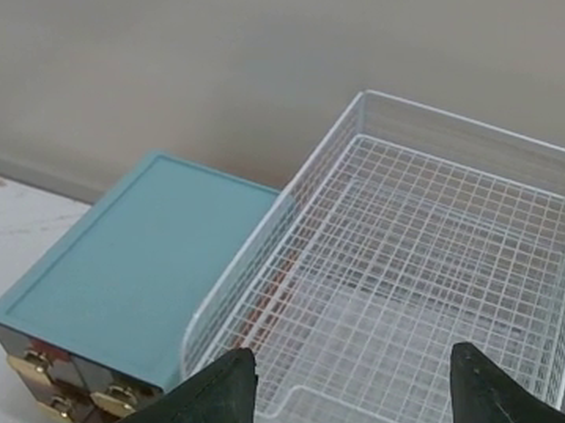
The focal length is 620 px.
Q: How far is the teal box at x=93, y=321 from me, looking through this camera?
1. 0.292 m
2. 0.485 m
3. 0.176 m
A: 2.
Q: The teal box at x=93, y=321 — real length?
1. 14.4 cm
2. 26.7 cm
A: 2.
